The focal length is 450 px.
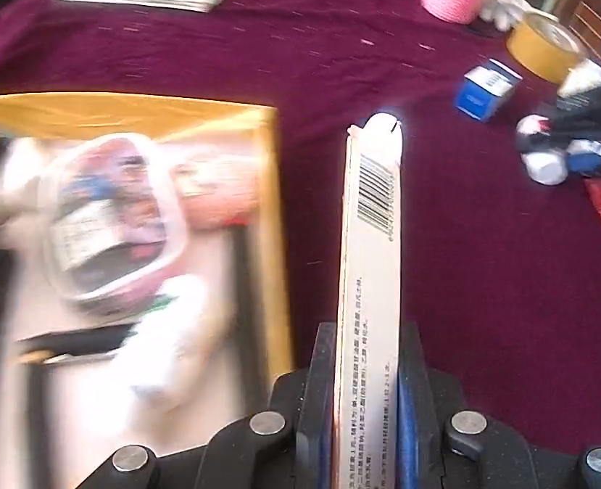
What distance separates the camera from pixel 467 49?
478mm

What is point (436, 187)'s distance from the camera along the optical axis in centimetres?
30.8

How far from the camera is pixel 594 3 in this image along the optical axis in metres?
1.026

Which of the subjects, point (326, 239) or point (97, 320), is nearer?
point (97, 320)

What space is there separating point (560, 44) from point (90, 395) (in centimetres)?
65.0

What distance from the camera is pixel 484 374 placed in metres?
0.221

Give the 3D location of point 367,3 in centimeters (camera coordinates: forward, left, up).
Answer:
(50.2, -7.8, 30.6)

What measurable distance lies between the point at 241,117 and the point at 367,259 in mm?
180

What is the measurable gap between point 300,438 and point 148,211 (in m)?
0.161

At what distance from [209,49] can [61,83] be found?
13.7 centimetres

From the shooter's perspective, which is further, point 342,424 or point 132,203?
point 132,203

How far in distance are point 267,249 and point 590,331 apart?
220 millimetres

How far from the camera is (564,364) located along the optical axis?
231 mm

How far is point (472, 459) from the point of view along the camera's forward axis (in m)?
0.070

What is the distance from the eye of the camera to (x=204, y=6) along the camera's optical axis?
1.361 ft

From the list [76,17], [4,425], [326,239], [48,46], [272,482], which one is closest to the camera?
[272,482]

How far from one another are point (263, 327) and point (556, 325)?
0.186 metres

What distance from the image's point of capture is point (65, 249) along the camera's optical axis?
0.195 metres

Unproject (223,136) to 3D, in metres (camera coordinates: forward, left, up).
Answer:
(0.257, 0.047, 0.064)

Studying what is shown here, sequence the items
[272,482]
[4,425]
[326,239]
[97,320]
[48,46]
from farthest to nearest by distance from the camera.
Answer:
[48,46] → [326,239] → [97,320] → [4,425] → [272,482]

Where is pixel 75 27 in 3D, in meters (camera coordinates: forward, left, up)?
(0.365, 0.232, 0.208)

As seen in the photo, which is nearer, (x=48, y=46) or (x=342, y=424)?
(x=342, y=424)

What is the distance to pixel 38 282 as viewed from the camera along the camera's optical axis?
20.4 centimetres
